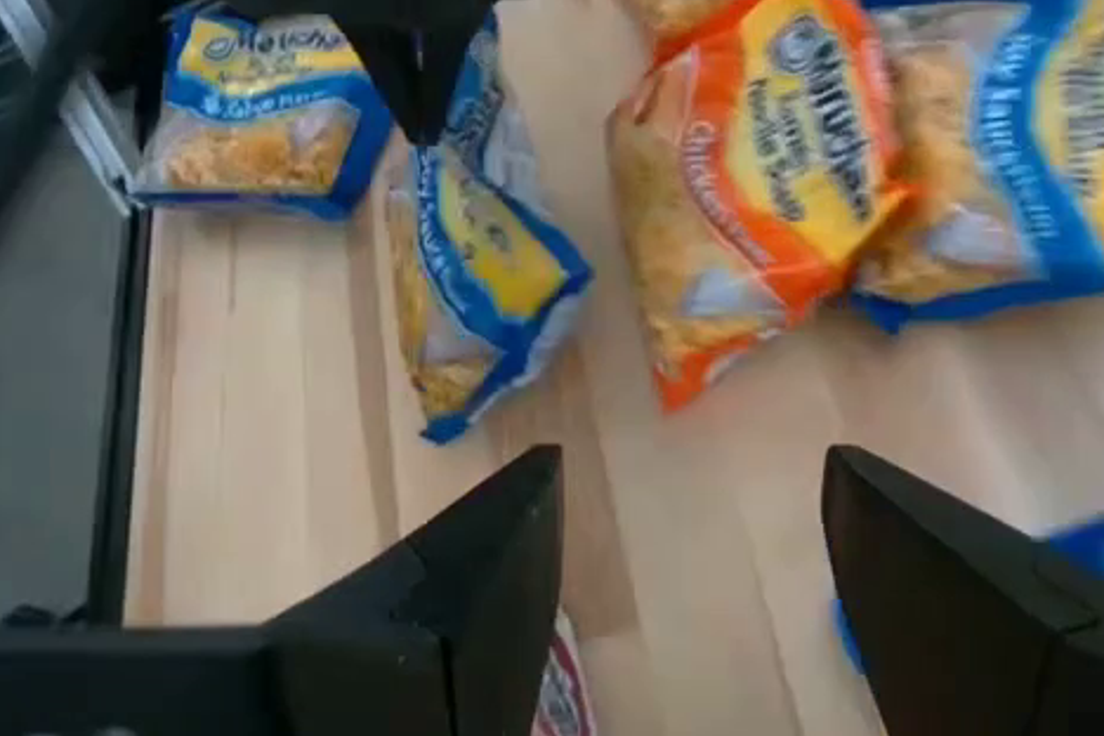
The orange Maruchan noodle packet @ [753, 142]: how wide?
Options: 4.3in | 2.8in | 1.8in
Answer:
4.3in
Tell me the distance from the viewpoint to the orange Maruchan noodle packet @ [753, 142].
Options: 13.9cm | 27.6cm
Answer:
27.6cm
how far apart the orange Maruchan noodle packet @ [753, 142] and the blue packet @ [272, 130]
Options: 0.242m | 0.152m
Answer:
0.242m
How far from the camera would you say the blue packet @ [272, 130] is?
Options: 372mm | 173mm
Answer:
372mm
